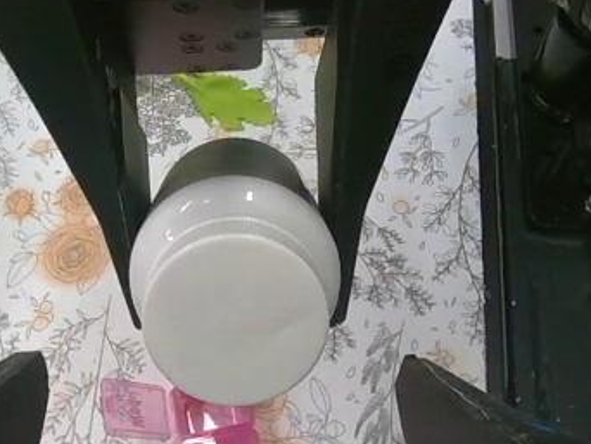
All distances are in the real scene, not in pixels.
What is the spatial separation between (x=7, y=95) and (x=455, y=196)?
1.007 feet

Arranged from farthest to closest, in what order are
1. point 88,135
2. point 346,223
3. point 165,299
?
point 346,223 > point 88,135 > point 165,299

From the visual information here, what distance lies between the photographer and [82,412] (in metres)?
0.343

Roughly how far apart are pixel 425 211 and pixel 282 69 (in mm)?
142

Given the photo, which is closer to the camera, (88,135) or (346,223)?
(88,135)

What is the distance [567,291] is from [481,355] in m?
0.063

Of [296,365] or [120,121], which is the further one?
[120,121]

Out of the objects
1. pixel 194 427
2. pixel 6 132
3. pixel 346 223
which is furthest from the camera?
pixel 6 132

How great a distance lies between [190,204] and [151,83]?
1.094 ft

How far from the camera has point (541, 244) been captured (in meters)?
0.393

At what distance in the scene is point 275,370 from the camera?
0.462 feet

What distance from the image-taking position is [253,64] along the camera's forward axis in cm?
21.2

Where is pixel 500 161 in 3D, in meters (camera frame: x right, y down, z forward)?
(0.120, -0.035, 0.420)

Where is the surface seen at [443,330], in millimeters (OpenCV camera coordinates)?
(78, 58, 365)

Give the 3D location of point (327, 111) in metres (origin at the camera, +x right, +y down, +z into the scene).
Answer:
(0.008, -0.027, 0.175)

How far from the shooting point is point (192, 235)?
138 millimetres

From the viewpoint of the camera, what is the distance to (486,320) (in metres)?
0.368

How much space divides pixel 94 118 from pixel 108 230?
32 mm

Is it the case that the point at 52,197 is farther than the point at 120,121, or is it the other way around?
the point at 52,197

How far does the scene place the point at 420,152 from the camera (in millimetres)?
428

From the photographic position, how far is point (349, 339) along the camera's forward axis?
0.363m

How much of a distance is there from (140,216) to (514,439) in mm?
120

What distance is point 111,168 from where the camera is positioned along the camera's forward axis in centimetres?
16.3
